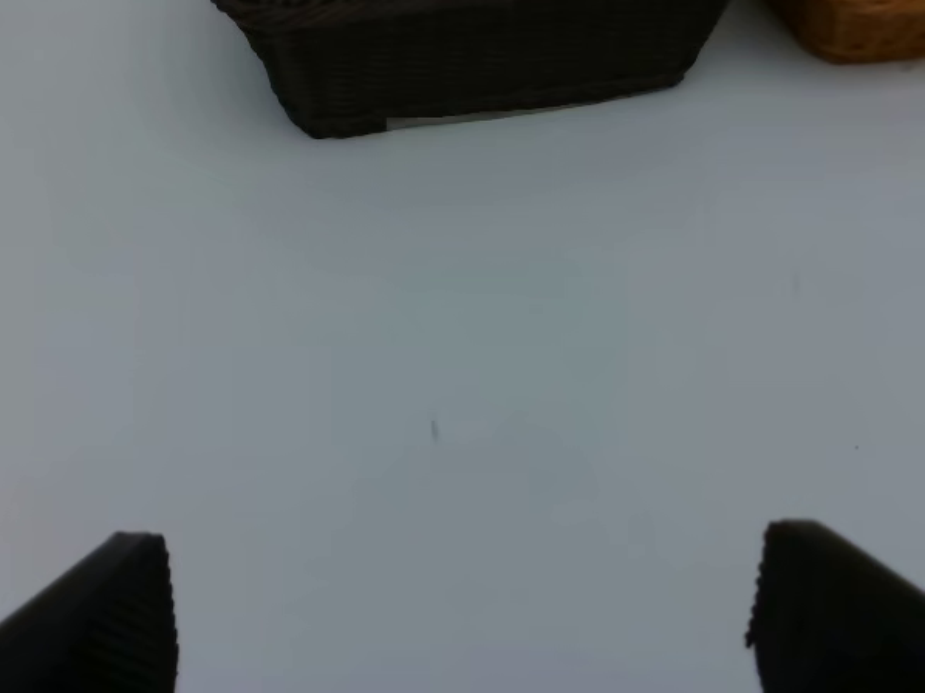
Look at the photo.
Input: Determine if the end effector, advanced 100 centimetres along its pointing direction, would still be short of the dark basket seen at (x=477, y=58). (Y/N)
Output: N.
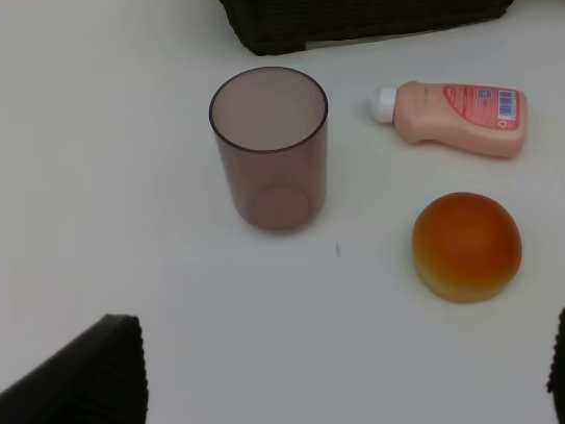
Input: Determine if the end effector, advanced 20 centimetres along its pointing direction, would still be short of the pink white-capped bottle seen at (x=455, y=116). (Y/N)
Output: Y.
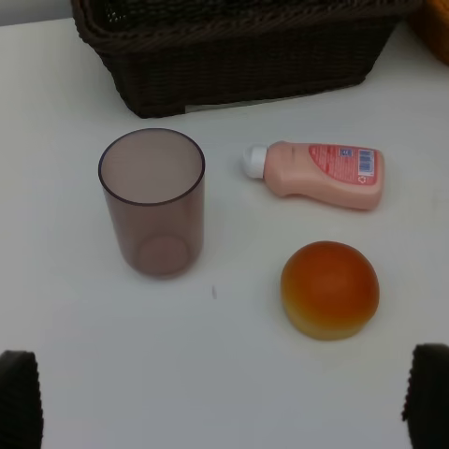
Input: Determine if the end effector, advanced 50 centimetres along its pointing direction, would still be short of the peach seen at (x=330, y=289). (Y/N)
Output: N.
